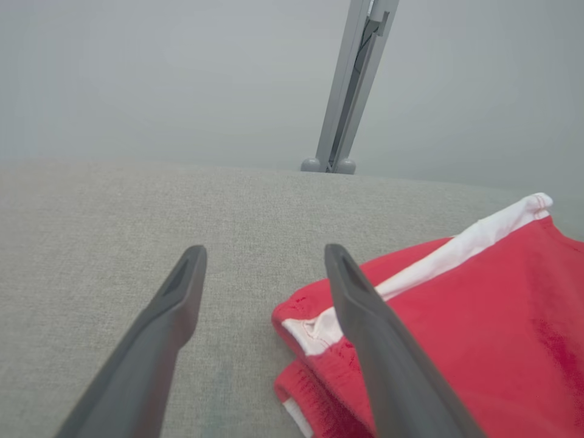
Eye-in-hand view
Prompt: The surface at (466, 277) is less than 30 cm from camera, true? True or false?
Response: True.

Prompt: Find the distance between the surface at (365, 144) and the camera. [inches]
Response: Roughly 24.5 in from the viewpoint.

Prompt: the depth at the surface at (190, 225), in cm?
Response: Somewhere near 23.3 cm.

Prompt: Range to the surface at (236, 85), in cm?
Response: 52.0 cm, roughly.

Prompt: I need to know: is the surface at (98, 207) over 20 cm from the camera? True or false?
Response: True.

